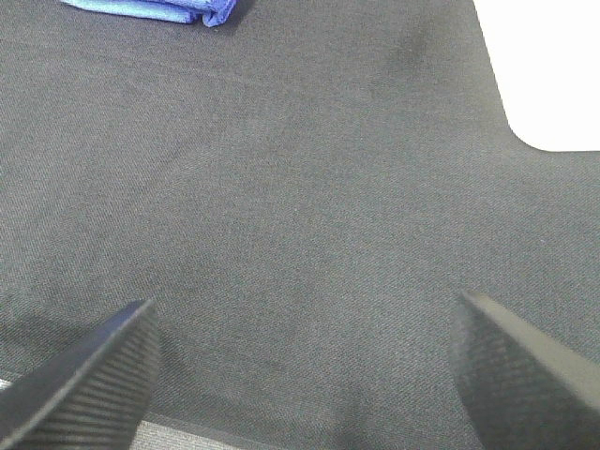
The approach depth from the fingertips to the towel near (x=175, y=14) is about 385mm.
From the hand camera's perspective, the towel near (x=175, y=14) is offset from the gripper centerline by 85mm up.
